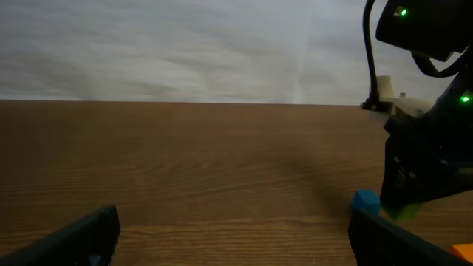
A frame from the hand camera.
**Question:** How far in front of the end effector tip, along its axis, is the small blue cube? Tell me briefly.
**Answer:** Roughly 18.4 cm ahead of the tips.

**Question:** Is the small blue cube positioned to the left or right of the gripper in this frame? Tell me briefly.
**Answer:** Should be right.

